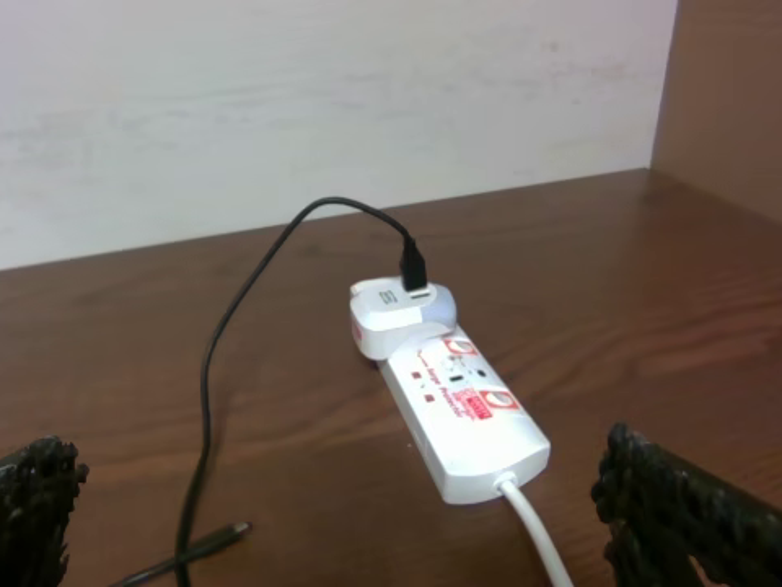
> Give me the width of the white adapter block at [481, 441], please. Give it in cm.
6.3
